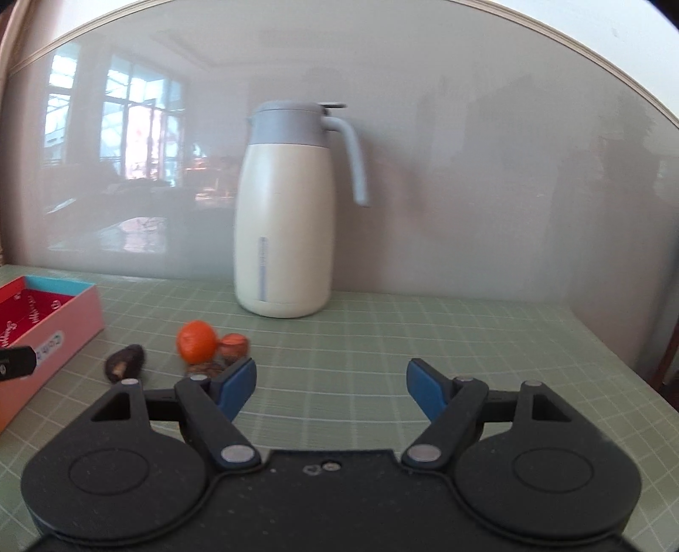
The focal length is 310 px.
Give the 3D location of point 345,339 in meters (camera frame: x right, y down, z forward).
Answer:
(0.014, 0.055, 0.343)

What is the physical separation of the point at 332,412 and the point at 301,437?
3.7cm

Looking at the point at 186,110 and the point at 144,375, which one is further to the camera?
the point at 186,110

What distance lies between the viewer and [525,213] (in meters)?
0.448

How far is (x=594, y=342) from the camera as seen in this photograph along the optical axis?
0.361 m

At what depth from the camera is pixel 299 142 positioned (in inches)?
12.58

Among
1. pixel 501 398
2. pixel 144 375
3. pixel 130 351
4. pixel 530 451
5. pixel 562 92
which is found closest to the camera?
pixel 530 451

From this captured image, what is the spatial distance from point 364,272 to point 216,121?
334mm

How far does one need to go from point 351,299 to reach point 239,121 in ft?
1.039

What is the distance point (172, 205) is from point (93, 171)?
20.1 cm

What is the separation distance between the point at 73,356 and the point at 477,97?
634mm

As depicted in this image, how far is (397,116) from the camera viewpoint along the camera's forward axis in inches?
16.10

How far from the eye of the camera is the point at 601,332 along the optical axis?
0.519 meters

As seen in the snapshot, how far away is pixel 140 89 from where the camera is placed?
389 mm

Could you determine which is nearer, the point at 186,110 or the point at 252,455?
the point at 252,455

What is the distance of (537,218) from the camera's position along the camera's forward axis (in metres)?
0.449

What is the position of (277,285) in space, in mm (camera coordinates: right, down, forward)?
(-63, -4, 358)

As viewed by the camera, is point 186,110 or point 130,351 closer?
point 130,351

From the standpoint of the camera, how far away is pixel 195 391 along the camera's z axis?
8.0cm

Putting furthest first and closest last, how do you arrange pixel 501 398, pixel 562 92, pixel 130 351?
pixel 562 92, pixel 130 351, pixel 501 398

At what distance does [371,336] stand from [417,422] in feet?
0.444

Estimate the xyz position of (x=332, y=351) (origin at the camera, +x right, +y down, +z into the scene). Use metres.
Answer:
(-0.001, 0.063, 0.320)

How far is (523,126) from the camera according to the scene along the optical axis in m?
0.398
